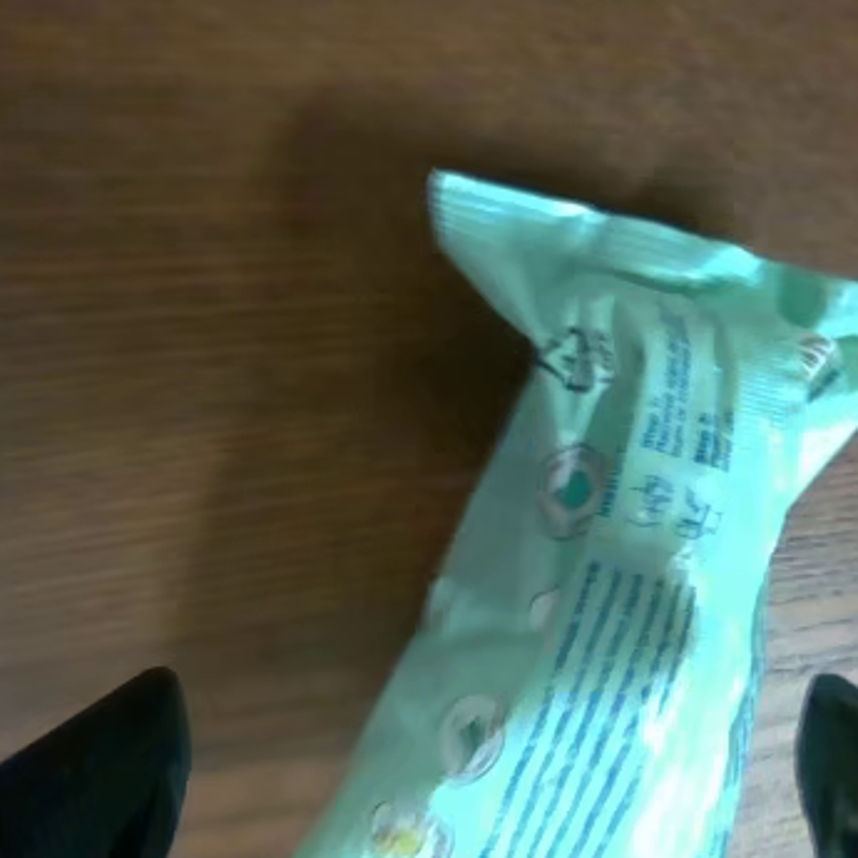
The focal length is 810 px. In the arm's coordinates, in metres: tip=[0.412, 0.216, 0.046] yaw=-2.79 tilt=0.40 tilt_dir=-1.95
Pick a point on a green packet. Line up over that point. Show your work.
Green packet: pixel (553, 747)
Spot straight below the gripper: (458, 665)
Error right in the image ≈ 0.010 m
Error up in the image ≈ -0.008 m
Image right, in the arm's axes = (cos(yaw), sin(yaw)) = (cos(-2.79), sin(-2.79)) = (-0.939, -0.344)
Image up, in the arm's axes = (-sin(yaw), cos(yaw)) = (0.344, -0.939)
Move = error right · image right + error up · image up = 0.010 · (-0.939, -0.344) + (-0.008) · (0.344, -0.939) = (-0.012, 0.004) m
New position = tip + move = (0.412, 0.216) + (-0.012, 0.004) = (0.400, 0.220) m
Length of the move = √((-0.012)² + 0.004²) = 0.013 m
Lined up already (within 0.02 m)? 0.013 < 0.02, so yes
